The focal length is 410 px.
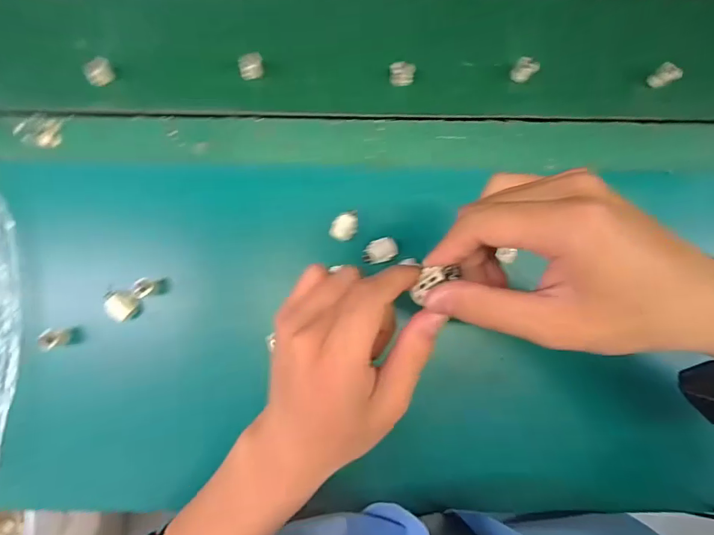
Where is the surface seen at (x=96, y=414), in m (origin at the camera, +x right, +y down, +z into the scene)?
(-0.266, 0.148, 0.418)

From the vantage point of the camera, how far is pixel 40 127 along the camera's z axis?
36.8 cm

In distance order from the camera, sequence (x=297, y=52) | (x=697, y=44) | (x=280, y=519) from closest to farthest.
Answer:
(x=280, y=519) → (x=297, y=52) → (x=697, y=44)

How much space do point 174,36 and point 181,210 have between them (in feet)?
0.562

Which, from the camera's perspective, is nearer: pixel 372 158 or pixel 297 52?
pixel 372 158

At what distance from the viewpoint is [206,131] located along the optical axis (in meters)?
0.379

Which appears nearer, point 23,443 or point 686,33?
point 23,443

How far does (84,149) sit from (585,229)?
0.418m

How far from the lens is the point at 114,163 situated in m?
0.382

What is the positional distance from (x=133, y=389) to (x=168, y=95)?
1.043 feet

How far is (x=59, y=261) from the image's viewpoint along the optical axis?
37.9cm

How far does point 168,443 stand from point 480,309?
43.3 cm

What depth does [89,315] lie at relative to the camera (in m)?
0.407

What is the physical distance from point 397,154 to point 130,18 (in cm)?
28.4

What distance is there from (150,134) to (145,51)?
8.0 cm

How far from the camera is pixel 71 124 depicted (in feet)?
1.199

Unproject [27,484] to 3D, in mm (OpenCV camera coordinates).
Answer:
(-284, 185, 355)

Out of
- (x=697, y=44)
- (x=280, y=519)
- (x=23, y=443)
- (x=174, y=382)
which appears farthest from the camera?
(x=697, y=44)

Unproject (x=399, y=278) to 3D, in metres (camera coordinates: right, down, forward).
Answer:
(0.022, 0.005, 0.222)

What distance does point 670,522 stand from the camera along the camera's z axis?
0.535 meters

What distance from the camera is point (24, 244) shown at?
0.356m

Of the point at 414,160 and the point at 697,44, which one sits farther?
the point at 697,44

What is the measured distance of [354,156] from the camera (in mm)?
389
